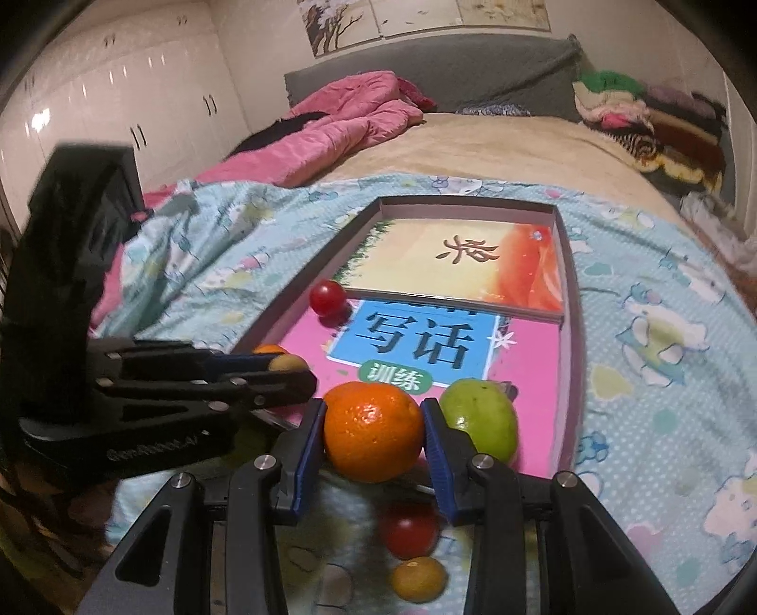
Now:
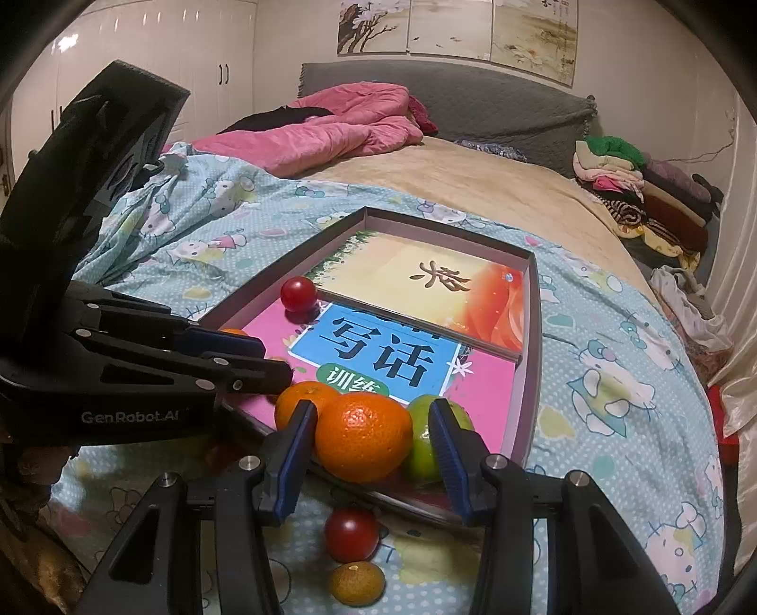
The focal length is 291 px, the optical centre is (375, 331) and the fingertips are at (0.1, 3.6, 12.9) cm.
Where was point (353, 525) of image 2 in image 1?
[409, 521]
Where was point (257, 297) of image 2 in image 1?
[289, 310]
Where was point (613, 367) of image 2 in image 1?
[660, 311]
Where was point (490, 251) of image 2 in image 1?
[513, 213]
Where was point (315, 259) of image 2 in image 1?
[339, 260]
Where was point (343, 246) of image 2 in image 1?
[365, 240]
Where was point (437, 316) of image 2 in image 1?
[470, 291]
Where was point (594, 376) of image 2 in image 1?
[642, 323]
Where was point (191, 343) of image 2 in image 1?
[212, 369]
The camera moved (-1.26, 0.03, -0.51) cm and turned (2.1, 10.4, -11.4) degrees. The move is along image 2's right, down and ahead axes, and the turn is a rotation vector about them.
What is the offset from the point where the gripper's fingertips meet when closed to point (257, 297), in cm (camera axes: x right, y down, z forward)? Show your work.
Same point in image 1: (289, 310)
Lens distortion: too large to triangulate
Depth ≈ 23.3 cm
Right of the camera ≈ -10.1 cm
Down from the camera ≈ -2.9 cm
Offset = (right, down, depth) - fingertips = (-10.1, -2.9, 23.3) - (0.1, 3.6, 12.9) = (-10.2, -6.5, 10.4) cm
Between the fingers? no
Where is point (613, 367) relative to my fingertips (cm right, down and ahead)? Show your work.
Same point in image 1: (660, 311)
Lens distortion: too large to triangulate
Depth ≈ 19.4 cm
Right of the camera ≈ 21.4 cm
Down from the camera ≈ 3.2 cm
Offset = (right, down, depth) - fingertips = (21.4, 3.2, 19.4) - (0.1, 3.6, 12.9) = (21.3, -0.4, 6.5) cm
Between the fingers? no
